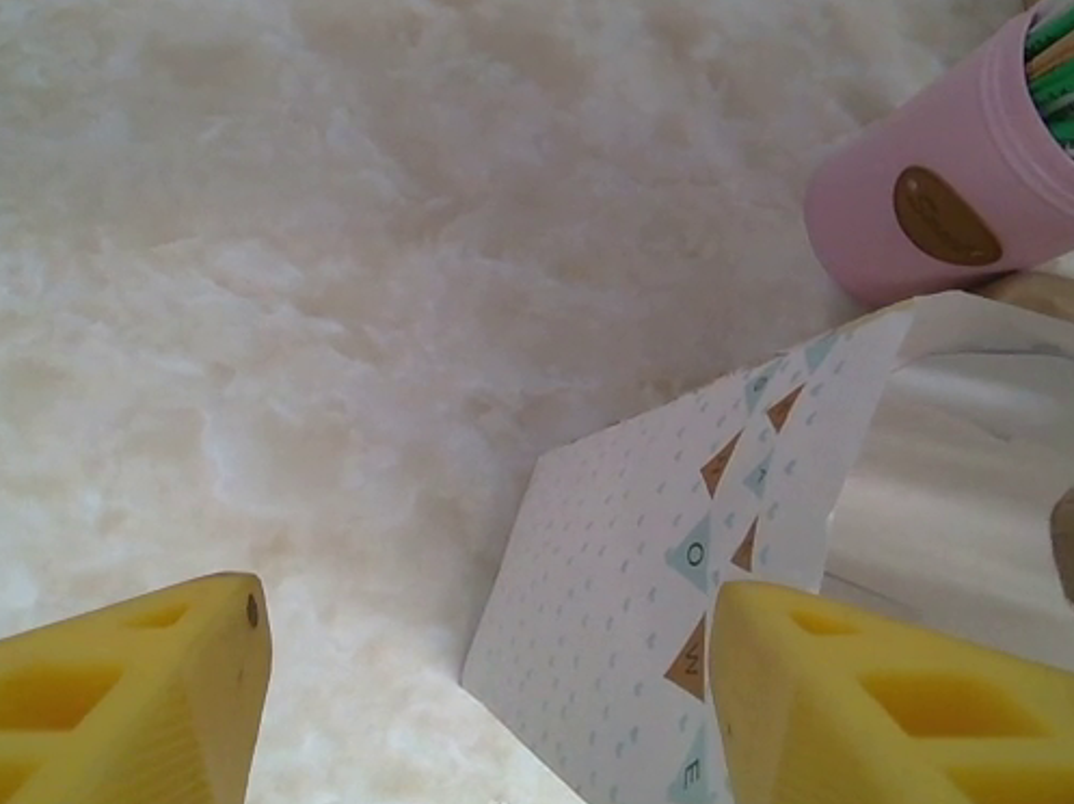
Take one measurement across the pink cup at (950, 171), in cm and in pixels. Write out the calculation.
True size ~ 9.3 cm
Opposite edges: (902, 106), (1020, 266)
Size in the image = sqrt((1020 - 902)**2 + (266 - 106)**2) = 199 px
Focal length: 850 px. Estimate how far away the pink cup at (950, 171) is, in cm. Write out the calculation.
Depth = focal length * true size / size in the image = 850 * 9.3 / 199 = 39.7 cm
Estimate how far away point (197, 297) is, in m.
0.399
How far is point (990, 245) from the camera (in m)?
0.383
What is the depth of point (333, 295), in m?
0.412
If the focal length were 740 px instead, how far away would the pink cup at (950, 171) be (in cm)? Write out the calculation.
Depth = focal length * true size / size in the image = 740 * 9.3 / 199 = 34.6 cm
